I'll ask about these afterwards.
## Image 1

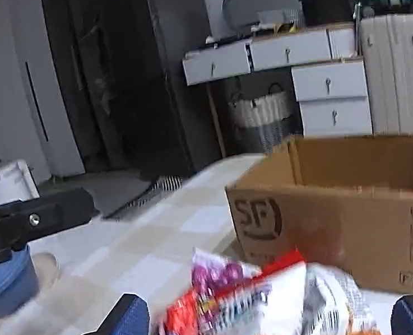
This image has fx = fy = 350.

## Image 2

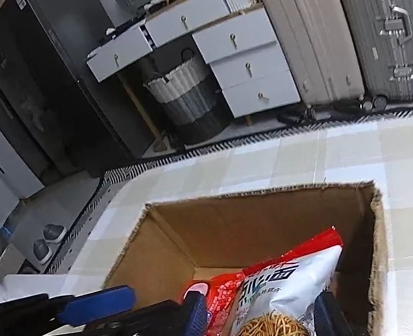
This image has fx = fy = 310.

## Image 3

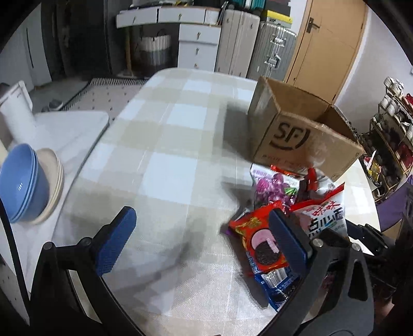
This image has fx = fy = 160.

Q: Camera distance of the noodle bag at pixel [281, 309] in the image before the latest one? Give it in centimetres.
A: 13.8 centimetres
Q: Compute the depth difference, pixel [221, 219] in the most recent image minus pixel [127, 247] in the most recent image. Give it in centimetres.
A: 3.9 centimetres
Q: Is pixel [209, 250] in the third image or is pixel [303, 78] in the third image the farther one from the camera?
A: pixel [303, 78] in the third image
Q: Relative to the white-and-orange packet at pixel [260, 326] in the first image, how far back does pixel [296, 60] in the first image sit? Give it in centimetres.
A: 133.4 centimetres
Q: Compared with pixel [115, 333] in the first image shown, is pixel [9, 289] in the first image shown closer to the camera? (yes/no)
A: no
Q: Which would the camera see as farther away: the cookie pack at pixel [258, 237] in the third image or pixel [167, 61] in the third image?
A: pixel [167, 61] in the third image
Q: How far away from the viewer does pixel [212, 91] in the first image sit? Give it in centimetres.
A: 199.4 centimetres
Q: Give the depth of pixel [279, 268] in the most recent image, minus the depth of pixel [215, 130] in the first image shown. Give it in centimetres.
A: -194.5 centimetres
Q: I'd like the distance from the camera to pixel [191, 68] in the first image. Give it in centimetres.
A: 183.5 centimetres
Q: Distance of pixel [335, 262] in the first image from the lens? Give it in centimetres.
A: 29.2 centimetres
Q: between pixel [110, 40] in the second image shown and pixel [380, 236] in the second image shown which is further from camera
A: pixel [110, 40] in the second image shown
